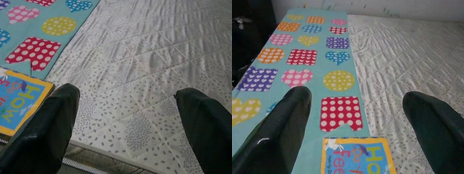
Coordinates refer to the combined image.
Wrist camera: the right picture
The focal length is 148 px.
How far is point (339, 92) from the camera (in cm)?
56.4
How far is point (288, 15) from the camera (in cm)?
106.0
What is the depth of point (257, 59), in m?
0.67
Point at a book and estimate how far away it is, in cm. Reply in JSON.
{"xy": [357, 158], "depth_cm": 37.8}
